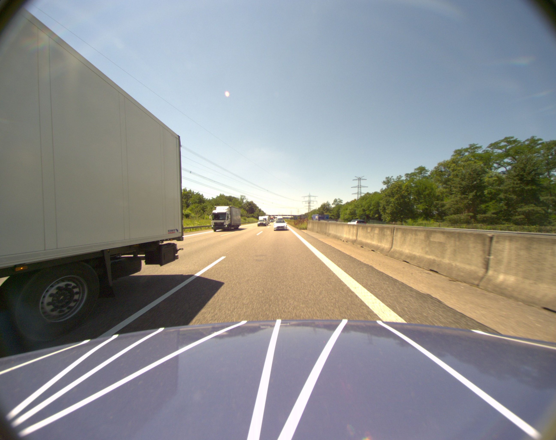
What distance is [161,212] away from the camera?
4.82 m

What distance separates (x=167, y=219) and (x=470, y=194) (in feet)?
196

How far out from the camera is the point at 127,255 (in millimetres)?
4098

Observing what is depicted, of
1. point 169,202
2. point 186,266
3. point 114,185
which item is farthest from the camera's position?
point 186,266

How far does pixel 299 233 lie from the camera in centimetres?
2068

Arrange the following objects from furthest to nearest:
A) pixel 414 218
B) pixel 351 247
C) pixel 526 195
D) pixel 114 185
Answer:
pixel 414 218 → pixel 526 195 → pixel 351 247 → pixel 114 185

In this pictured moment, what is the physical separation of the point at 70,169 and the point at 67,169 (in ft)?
0.12

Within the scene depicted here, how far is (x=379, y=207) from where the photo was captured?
68271 millimetres

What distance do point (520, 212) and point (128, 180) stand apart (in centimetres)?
6096

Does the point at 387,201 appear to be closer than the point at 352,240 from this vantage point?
No

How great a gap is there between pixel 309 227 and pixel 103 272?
25078 millimetres

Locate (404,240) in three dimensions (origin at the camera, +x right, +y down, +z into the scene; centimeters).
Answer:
(444, 66, 690)

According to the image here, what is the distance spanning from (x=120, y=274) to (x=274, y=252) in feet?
21.8

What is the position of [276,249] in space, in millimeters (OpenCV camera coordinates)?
(-129, 1487, 10631)

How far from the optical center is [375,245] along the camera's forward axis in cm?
887

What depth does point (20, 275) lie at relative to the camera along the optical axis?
85.5 inches

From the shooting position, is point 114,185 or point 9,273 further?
point 114,185

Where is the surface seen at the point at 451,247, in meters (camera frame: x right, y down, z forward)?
(4.41, 0.65, 4.99)

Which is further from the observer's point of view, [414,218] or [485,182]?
[414,218]

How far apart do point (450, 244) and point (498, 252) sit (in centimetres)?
112

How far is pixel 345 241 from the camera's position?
12514 millimetres

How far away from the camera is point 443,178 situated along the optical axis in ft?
204

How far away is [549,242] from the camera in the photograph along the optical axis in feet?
54.4
